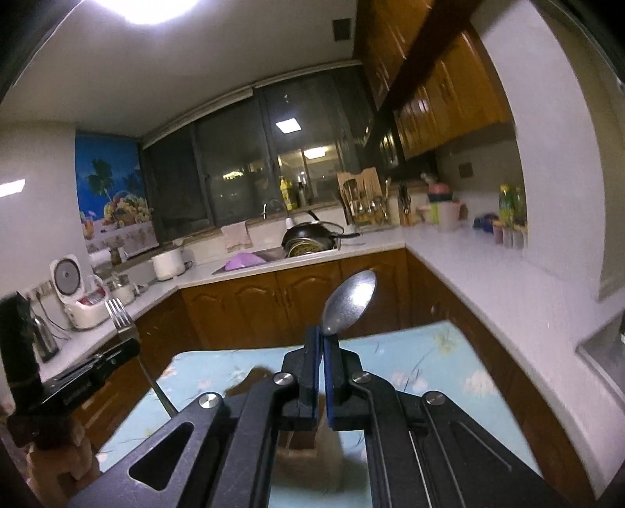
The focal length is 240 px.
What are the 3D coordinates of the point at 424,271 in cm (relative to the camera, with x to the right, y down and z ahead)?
(45.0, 1.6, 93.9)

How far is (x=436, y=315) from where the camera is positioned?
84.0 centimetres

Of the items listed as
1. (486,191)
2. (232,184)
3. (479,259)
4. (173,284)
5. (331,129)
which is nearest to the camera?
(479,259)

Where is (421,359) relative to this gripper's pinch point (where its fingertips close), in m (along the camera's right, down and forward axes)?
(0.214, 0.152, 0.310)

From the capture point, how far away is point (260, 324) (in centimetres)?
142.5

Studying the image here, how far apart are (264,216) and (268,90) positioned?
3.734 feet

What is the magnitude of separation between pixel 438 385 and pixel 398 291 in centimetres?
95.9

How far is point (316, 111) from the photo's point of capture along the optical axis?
1663mm

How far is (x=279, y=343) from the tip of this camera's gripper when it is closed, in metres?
1.414

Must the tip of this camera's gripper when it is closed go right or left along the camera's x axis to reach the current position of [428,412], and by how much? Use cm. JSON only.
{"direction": "right", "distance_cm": 3.4}

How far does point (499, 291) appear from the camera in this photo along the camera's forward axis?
1.605ft

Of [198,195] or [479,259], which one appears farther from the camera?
[198,195]

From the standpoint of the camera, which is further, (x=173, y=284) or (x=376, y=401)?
(x=173, y=284)

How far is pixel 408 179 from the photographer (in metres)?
1.732

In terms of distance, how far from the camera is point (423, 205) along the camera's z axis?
1.446 metres

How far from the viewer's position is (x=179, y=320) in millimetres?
1370

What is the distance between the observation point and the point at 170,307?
1312 mm

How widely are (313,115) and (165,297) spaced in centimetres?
173.7

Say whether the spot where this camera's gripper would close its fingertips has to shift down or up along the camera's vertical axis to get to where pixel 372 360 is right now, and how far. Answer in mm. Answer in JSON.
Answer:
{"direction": "down", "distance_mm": 160}

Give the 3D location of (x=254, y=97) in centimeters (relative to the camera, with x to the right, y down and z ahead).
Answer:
(-54.2, -147.7, 164.9)

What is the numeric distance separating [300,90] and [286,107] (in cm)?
20.0

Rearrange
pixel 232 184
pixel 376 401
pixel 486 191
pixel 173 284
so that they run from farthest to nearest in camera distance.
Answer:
pixel 232 184 > pixel 173 284 > pixel 486 191 > pixel 376 401

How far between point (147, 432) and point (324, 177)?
187.3 cm

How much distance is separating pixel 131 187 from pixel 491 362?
8.894ft

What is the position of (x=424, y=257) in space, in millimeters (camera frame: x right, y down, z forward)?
(422, -40, 884)

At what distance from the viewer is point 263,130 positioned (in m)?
1.740

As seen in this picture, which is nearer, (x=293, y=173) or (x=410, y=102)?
(x=410, y=102)
